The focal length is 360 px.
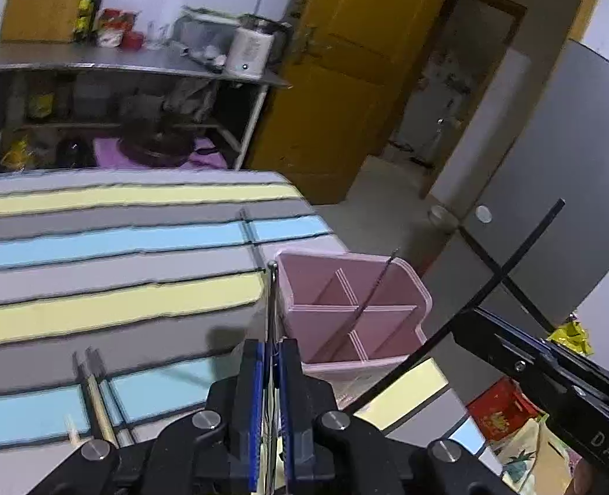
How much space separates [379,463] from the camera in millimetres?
64

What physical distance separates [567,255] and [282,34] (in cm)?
123.3

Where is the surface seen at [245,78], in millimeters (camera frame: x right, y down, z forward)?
(-200, -608, 1175)

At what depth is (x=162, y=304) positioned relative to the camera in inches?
14.40

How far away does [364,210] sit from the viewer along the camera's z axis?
94.53 inches

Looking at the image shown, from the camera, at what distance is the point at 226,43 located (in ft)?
4.115

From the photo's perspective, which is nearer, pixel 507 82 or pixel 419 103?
pixel 507 82

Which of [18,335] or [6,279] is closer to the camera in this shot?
[18,335]

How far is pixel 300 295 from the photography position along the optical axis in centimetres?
33.4

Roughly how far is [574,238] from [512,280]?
25.7 centimetres

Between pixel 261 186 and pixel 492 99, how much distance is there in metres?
2.663

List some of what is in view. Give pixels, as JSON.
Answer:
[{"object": "thin metal chopstick", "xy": [273, 310]}]

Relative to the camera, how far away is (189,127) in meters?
1.453

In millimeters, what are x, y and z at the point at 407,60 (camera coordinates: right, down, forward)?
(597, -1043, 1753)

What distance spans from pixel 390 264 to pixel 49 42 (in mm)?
1440

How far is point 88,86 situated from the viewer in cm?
112.9

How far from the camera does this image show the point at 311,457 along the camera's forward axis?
2.69 inches

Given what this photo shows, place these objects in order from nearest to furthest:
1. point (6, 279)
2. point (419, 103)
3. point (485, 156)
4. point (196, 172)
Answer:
point (6, 279)
point (196, 172)
point (485, 156)
point (419, 103)
